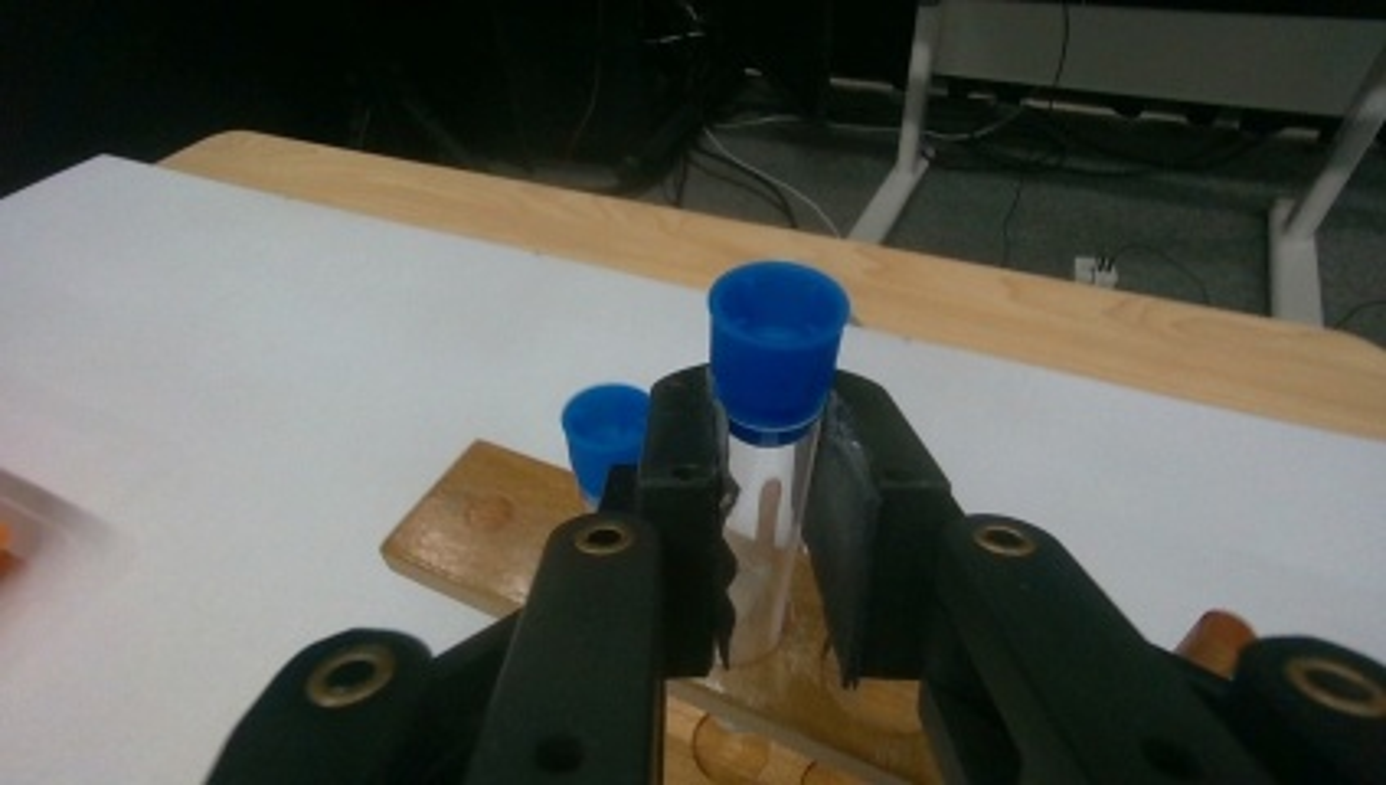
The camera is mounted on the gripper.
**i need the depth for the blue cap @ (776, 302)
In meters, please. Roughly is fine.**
0.08 meters

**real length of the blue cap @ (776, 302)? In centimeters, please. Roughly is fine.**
2 centimeters

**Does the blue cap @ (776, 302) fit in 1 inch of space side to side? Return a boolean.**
true

